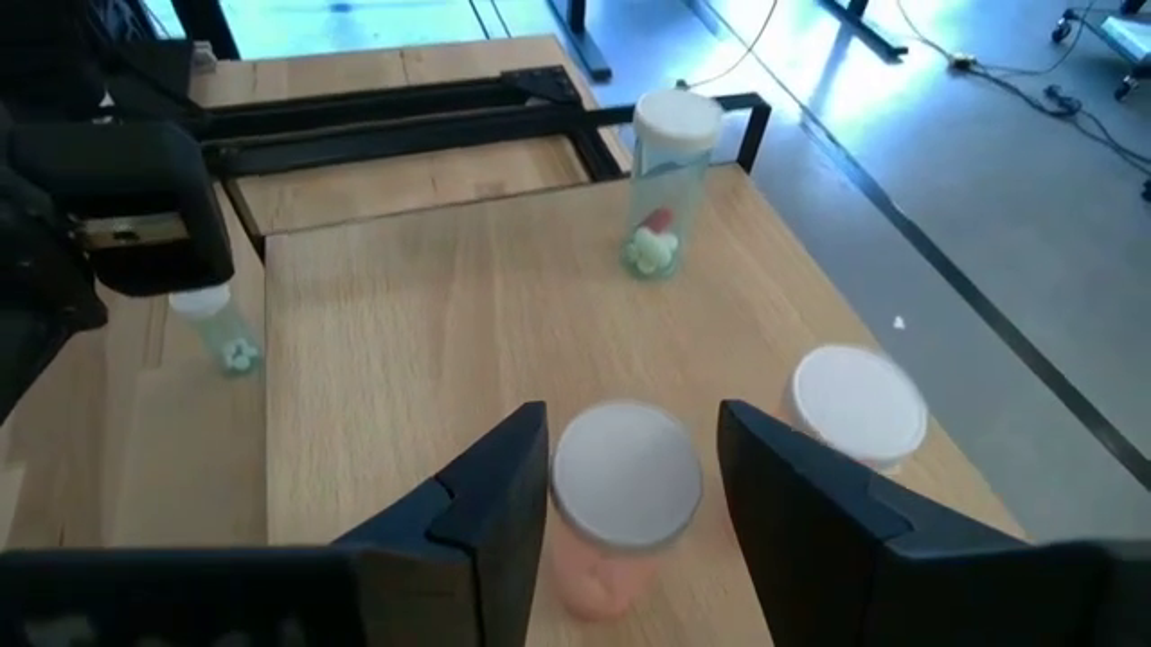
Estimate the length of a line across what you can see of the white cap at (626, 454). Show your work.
Actual size ≈ 2.6 cm
Opposite edges: (626, 401), (626, 549)
Size in the image = 549 - 401 = 148 px
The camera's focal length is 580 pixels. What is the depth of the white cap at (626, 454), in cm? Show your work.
Distance from the camera = focal length * actual size / size in the image = 580 * 2.6 / 148 = 10.2 cm
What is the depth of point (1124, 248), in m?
1.81
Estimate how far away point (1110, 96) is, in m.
2.42
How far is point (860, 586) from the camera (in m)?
0.06
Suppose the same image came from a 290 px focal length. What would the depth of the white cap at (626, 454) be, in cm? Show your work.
Distance from the camera = focal length * actual size / size in the image = 290 * 2.6 / 148 = 5.1 cm
